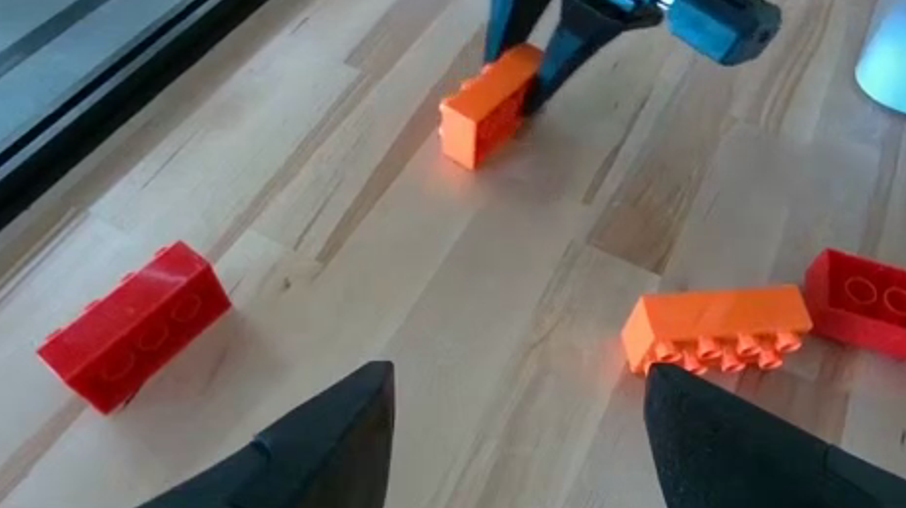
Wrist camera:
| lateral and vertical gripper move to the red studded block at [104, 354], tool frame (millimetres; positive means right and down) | (-142, 44) |
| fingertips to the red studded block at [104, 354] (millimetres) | 182 |
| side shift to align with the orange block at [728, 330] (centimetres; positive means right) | 8.5 |
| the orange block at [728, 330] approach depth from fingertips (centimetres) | 12.1 |
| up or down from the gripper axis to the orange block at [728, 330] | down |
